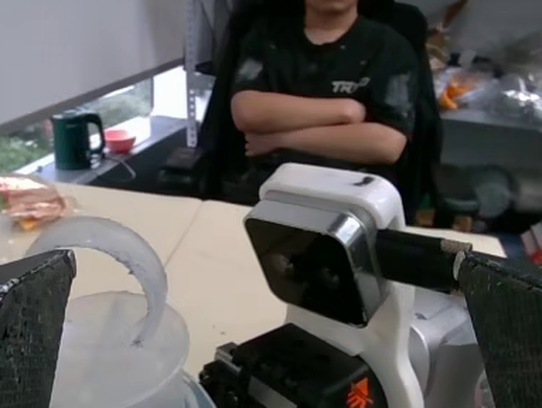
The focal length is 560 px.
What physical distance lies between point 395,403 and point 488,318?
11.5 cm

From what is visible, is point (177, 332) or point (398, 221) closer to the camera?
point (177, 332)

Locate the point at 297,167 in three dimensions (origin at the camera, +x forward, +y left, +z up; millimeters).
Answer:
(192, -8, 12)

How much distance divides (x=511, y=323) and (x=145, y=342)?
0.083m

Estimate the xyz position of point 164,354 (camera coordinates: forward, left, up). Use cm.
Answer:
(13.3, 2.6, -3.7)

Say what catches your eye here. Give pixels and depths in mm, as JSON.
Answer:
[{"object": "person", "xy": [326, 70], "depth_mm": 1179}]

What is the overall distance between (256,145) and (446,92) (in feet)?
1.967

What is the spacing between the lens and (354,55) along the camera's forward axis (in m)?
1.178

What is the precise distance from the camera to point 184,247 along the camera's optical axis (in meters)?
0.626

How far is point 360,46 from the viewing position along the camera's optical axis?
118.4 cm

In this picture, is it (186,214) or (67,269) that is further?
(186,214)

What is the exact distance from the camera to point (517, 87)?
1490mm

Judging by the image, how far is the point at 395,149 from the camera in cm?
112.7

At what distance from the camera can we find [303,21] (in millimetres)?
1211

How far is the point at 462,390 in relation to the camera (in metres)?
0.243

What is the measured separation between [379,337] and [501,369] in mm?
108

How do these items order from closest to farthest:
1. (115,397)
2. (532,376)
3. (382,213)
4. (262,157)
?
(532,376)
(115,397)
(382,213)
(262,157)

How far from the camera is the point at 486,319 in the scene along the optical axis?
9.4cm
